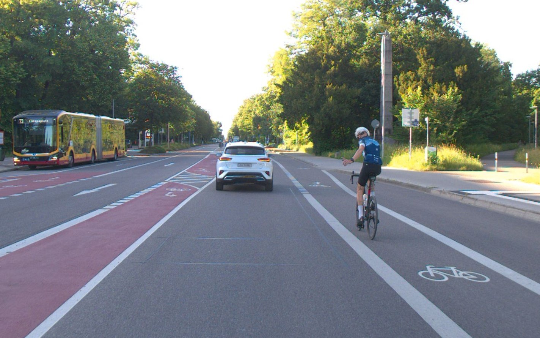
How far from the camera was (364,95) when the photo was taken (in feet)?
204

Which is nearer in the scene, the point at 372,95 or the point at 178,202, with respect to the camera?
the point at 178,202

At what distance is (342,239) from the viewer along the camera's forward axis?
997 cm

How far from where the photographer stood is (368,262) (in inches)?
319

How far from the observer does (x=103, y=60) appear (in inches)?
2234

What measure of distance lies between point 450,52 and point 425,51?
2531mm

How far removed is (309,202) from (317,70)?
49.8 m

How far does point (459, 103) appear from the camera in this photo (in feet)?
193

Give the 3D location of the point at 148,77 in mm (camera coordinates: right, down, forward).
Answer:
(-15063, -10735, 75025)

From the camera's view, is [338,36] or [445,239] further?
[338,36]

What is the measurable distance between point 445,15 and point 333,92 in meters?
14.9

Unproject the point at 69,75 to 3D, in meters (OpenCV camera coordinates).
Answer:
(-17.31, -7.69, 52.24)

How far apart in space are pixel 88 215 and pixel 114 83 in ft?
145

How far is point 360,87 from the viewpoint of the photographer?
63.4 meters

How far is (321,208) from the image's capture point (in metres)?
14.5

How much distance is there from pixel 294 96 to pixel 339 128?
1016 centimetres

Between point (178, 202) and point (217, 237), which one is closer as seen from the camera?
point (217, 237)

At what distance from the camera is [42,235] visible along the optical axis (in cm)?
971

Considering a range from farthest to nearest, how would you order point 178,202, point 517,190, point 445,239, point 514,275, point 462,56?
point 462,56
point 517,190
point 178,202
point 445,239
point 514,275

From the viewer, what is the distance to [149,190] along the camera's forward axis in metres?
18.8

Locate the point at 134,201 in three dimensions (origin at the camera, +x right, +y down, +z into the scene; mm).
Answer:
(-3431, 786, 15488)

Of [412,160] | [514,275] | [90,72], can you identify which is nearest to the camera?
[514,275]

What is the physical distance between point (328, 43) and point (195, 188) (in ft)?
156
